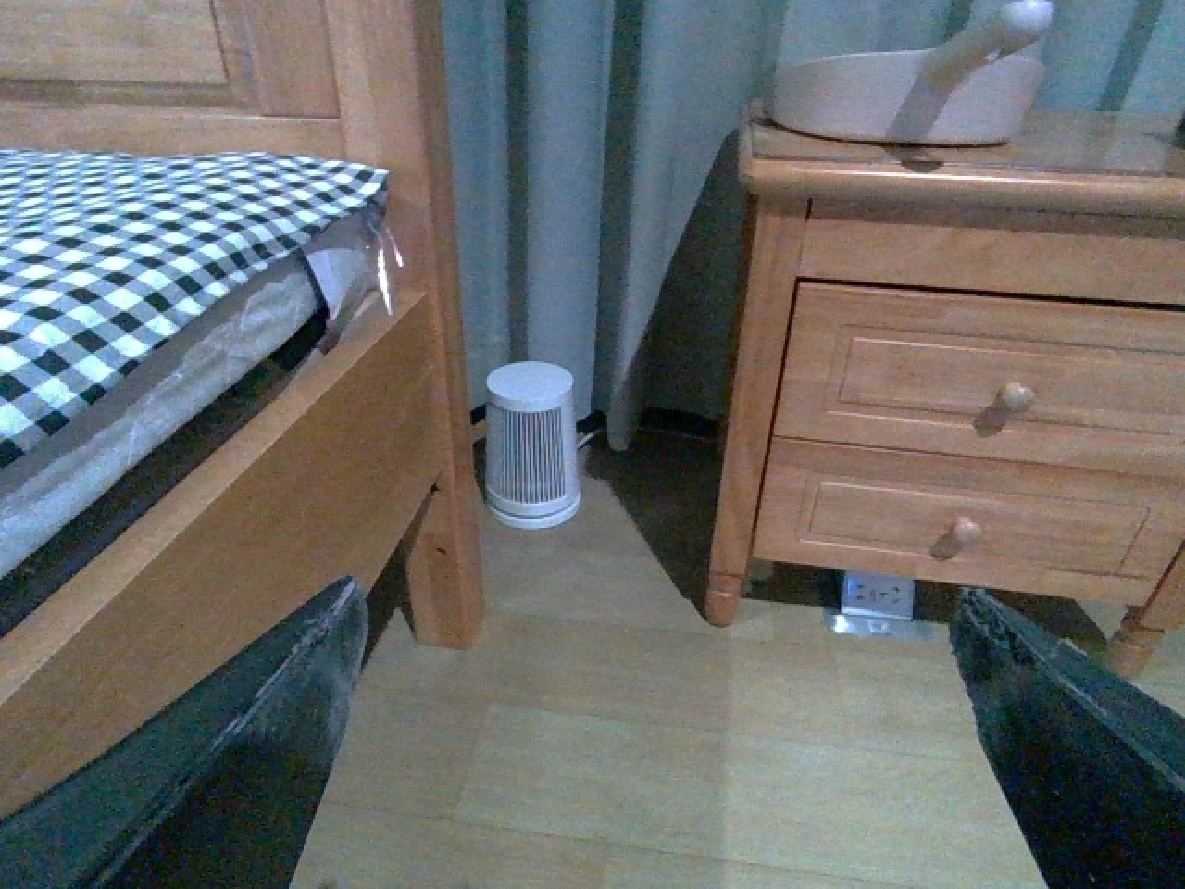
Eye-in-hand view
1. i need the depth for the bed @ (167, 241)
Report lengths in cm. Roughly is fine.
roughly 32 centimeters
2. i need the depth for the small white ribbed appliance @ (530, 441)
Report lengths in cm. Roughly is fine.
roughly 94 centimeters
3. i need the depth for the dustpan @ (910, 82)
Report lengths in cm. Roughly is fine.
roughly 59 centimeters
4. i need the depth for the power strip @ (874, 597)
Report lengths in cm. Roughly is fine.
roughly 80 centimeters
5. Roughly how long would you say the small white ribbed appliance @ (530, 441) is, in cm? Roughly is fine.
roughly 22 centimeters
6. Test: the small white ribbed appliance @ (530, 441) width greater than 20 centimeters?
no
